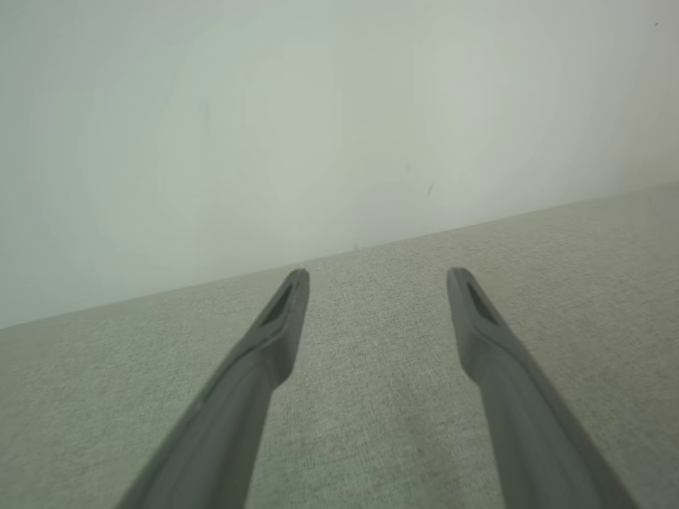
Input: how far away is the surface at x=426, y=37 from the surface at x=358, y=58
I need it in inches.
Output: 3.7 in
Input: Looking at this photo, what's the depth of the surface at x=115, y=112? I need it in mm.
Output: 403 mm
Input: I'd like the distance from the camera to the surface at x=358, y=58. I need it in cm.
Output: 42.9 cm
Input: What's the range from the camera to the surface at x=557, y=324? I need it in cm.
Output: 18.3 cm
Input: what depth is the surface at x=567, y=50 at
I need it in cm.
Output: 47.4 cm
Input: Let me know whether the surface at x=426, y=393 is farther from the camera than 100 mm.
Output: Yes
